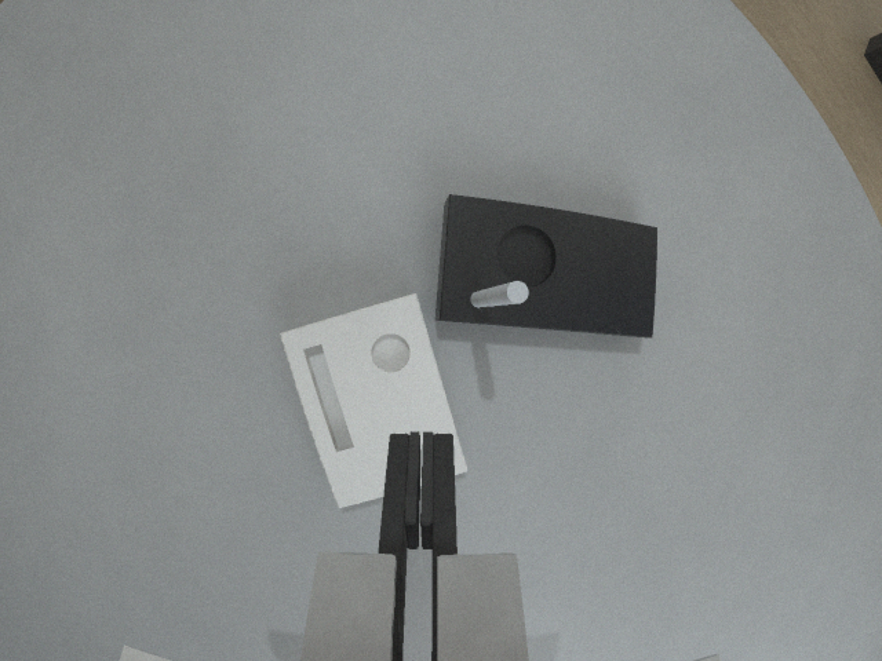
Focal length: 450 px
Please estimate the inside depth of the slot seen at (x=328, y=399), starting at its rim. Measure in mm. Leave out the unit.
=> 6
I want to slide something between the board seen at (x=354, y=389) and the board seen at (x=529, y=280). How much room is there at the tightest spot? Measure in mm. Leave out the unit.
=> 4
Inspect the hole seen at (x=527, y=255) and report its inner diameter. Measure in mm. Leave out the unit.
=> 20
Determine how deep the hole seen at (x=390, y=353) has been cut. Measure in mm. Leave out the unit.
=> 3
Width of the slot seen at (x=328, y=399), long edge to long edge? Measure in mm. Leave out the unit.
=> 6
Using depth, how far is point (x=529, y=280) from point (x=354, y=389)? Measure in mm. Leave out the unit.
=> 68
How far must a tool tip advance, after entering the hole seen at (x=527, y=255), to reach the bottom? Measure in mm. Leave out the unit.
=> 4
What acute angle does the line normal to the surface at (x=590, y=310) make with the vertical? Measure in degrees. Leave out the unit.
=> 0
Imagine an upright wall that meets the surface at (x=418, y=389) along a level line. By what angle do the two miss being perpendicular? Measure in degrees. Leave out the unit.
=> 0
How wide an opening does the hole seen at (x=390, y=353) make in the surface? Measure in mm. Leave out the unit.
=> 12
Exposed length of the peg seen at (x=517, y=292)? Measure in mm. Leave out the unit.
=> 43
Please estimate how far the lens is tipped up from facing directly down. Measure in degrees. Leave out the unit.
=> 7
